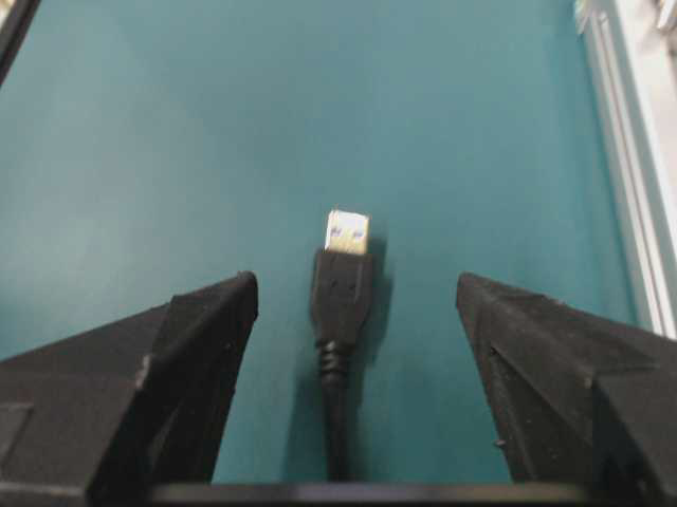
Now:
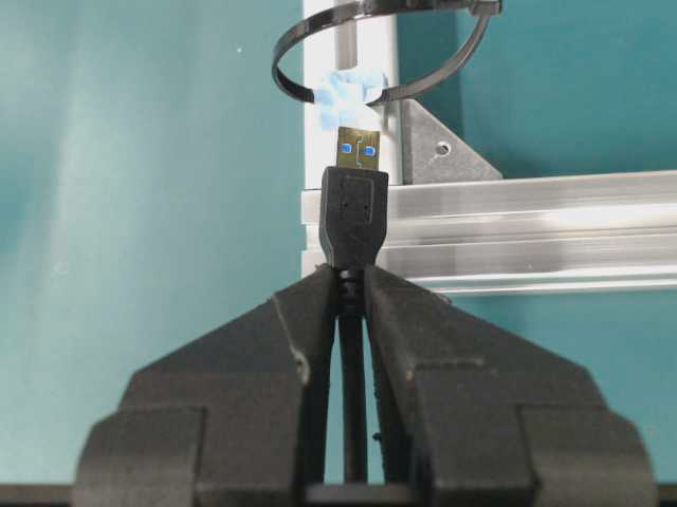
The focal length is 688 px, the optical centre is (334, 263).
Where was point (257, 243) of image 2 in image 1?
out of view
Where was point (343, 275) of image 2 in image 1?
moved
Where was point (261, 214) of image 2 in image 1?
out of view
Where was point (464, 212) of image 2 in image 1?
out of view
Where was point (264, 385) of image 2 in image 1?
on the gripper
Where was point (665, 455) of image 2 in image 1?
out of view
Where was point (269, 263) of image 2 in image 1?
out of view
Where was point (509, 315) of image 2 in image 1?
out of view
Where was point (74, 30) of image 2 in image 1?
out of view
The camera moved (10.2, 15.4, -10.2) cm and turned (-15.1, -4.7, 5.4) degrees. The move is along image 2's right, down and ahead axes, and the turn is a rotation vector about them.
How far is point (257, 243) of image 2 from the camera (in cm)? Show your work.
Same point in image 1: out of view, so can't triangulate
Depth ≈ 23.2 cm
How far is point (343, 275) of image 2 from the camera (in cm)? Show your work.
Same point in image 1: it moved, so can't triangulate
Depth ≈ 16.1 cm
